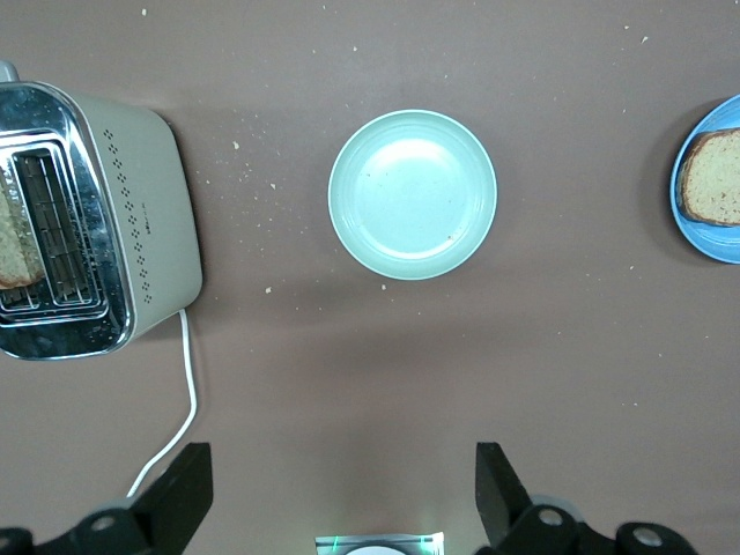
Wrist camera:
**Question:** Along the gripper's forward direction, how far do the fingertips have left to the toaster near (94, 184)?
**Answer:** 9.1 inches

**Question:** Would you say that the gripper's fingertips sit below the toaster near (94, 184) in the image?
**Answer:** yes

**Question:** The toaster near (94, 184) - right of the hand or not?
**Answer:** no

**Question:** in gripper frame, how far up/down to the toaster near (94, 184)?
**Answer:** up by 5.0 inches

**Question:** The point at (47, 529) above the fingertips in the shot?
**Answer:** no

